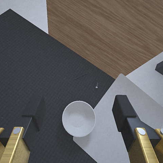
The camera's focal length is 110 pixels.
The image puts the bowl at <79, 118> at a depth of 16.5 inches.
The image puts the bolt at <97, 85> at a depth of 18.9 inches.
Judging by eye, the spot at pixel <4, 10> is 49.3 inches from the camera.
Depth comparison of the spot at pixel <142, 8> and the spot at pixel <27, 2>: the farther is the spot at pixel <27, 2>.
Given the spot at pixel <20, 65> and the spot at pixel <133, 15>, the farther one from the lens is the spot at pixel <133, 15>.
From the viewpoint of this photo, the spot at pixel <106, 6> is 22.1 inches away.
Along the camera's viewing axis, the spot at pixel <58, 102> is 16.8 inches out.
